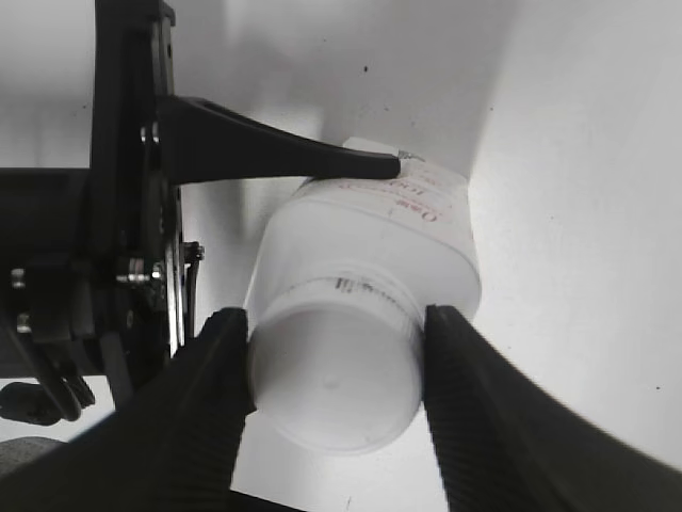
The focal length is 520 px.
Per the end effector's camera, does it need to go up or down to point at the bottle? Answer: Up.
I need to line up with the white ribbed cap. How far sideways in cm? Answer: Left 0.1 centimeters.
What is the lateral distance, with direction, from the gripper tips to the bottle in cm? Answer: Right 0.5 centimeters.
